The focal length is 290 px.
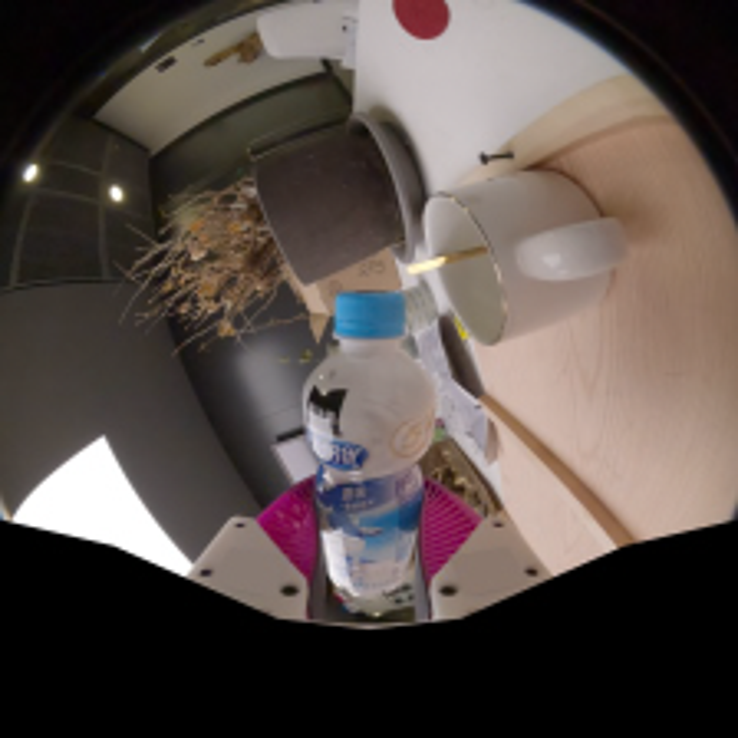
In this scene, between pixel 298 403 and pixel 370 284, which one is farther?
pixel 298 403

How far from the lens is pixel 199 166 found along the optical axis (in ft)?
7.192

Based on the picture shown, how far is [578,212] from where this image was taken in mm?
90

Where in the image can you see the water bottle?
[373,446]

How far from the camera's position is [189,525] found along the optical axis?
1.753 m

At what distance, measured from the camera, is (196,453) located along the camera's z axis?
222.7cm

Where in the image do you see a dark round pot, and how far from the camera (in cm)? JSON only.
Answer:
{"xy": [331, 192], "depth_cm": 31.3}

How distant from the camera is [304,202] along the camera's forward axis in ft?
1.020

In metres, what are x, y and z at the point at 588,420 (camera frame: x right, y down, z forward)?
(0.166, 0.040, 0.170)

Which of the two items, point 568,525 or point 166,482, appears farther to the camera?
point 166,482

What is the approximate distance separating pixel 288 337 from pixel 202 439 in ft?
4.345

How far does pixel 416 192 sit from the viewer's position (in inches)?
12.05

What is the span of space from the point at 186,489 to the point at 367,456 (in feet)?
8.570

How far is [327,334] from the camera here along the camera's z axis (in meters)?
2.493

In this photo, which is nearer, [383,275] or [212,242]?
[212,242]

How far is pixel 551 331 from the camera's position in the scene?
0.191 metres

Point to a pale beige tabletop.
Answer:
(627, 380)

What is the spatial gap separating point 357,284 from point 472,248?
61.5 cm

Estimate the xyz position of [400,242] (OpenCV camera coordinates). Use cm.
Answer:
(4.7, -20.0, 42.8)

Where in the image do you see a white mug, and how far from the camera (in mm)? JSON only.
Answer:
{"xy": [505, 252], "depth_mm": 95}

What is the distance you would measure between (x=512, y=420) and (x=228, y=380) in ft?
8.816
